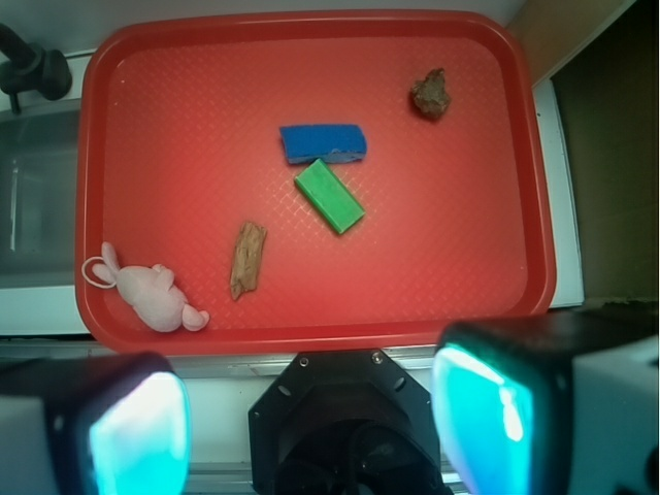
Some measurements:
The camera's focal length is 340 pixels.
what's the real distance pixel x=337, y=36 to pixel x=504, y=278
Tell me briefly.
Measured in 3D, the distance from pixel x=337, y=36 to pixel x=504, y=278 is 26.8 cm.
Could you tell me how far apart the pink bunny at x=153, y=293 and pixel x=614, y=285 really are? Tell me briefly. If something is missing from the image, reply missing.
From the pink bunny at x=153, y=293 to pixel x=614, y=285 it is 38.3 cm.
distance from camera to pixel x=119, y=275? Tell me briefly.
Pixel x=119, y=275 is at a depth of 26.1 cm.
